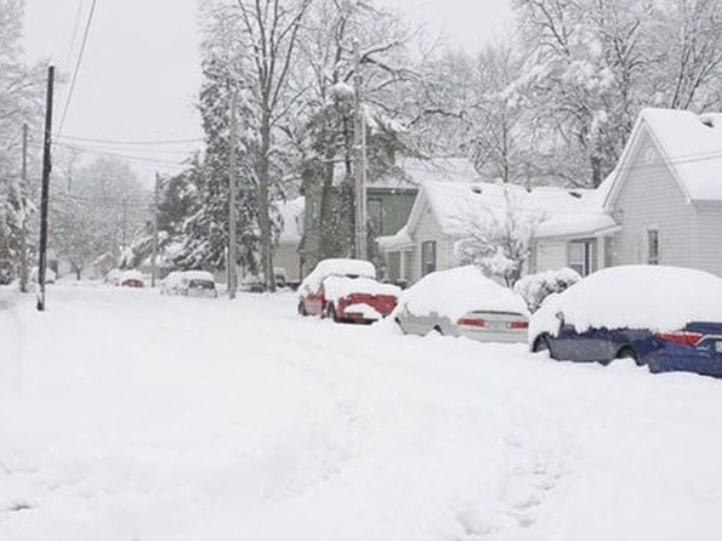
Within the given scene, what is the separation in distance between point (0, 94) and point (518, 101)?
24211 mm

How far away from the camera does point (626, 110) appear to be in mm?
44472

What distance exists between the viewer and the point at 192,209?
5881 centimetres

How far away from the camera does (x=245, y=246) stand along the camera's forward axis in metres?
53.6

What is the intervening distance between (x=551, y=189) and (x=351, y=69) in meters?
11.4

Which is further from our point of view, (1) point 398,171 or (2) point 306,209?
(2) point 306,209

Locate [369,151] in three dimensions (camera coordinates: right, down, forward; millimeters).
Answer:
(377, -5280, 40824)

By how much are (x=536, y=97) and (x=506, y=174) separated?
7.30 meters

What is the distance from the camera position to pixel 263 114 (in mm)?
44810

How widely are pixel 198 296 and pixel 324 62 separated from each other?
43.1 feet

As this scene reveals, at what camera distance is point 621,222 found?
29.5 meters

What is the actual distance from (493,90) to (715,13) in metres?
15.6

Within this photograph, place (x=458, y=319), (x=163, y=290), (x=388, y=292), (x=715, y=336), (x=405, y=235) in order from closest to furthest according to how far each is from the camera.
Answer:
(x=715, y=336), (x=458, y=319), (x=388, y=292), (x=405, y=235), (x=163, y=290)

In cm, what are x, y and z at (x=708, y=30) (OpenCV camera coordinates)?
(1637, -1131, 4332)

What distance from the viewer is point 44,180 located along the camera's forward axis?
97.0 feet

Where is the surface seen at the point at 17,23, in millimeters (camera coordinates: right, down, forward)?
(-15990, -11501, 43208)

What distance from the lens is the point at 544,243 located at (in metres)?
33.8

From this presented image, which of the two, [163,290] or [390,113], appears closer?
[390,113]

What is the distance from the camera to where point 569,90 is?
44.4 m

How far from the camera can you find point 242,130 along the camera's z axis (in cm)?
5024

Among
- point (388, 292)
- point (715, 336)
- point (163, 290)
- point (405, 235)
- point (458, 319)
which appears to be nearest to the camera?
point (715, 336)

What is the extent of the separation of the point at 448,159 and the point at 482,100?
5611mm

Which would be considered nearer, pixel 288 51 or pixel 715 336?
pixel 715 336
